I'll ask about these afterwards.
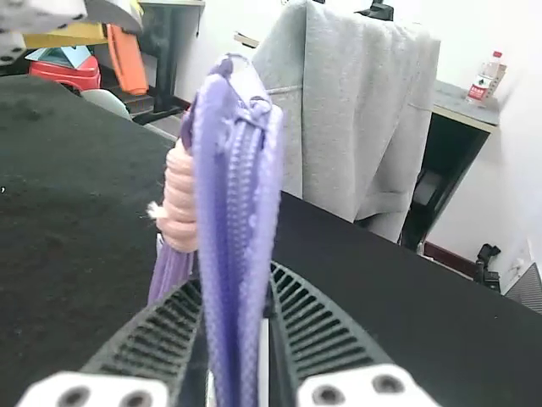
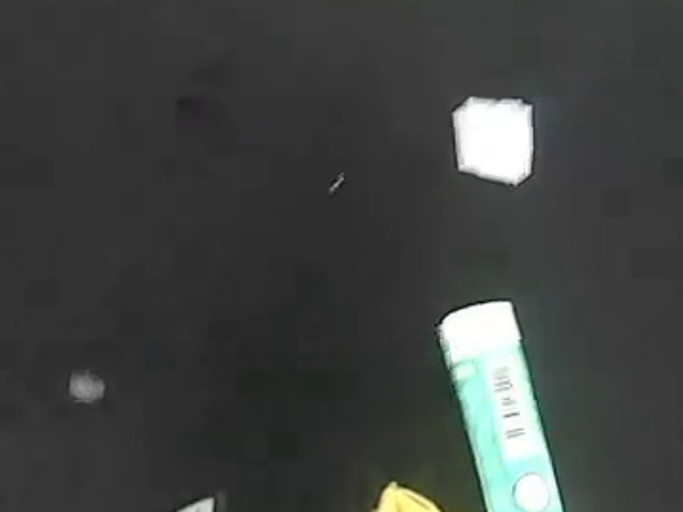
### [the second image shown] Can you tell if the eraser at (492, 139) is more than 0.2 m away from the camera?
Yep.

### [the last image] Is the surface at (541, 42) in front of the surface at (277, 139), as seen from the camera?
Nope.

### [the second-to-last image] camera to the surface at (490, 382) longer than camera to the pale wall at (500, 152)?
Nope.

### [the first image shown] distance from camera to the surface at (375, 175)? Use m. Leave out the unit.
0.7

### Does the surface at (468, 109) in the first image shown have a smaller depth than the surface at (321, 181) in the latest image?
Nope.

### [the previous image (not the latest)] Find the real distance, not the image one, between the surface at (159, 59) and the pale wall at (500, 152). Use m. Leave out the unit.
1.7

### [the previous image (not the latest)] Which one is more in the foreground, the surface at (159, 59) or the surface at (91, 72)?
surface at (91, 72)

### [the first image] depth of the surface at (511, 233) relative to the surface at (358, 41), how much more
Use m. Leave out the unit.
0.8

